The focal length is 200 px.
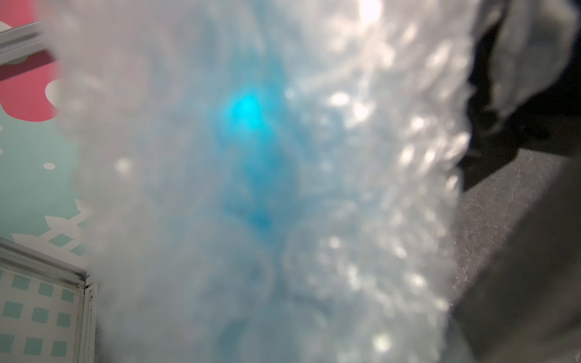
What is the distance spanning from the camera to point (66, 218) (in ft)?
1.521

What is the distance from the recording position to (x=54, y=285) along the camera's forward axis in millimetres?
486

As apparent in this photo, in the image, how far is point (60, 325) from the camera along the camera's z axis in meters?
0.456

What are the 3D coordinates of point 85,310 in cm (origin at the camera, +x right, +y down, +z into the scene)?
(-48.9, 29.5, 47.5)

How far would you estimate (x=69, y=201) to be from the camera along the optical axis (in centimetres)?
45.0

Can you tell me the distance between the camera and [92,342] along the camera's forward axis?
0.421m

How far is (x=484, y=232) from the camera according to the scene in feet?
1.320

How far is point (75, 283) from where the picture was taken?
52.1cm

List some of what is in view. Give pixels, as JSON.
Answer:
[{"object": "wine bottle", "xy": [247, 138]}]

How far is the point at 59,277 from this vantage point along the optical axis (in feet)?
1.622
